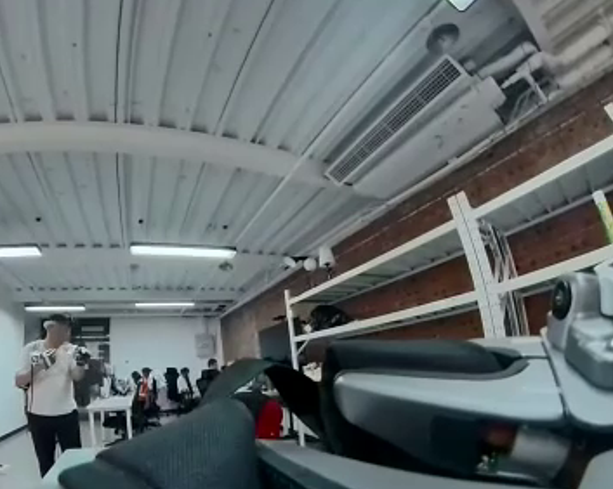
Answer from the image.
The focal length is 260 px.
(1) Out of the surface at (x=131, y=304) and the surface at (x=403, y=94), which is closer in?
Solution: The surface at (x=403, y=94)
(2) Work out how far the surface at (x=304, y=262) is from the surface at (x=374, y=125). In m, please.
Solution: 1.48 metres
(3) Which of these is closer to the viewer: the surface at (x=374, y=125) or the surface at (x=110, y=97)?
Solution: The surface at (x=110, y=97)
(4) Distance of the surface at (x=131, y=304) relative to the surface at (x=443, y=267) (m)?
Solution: 4.90 metres
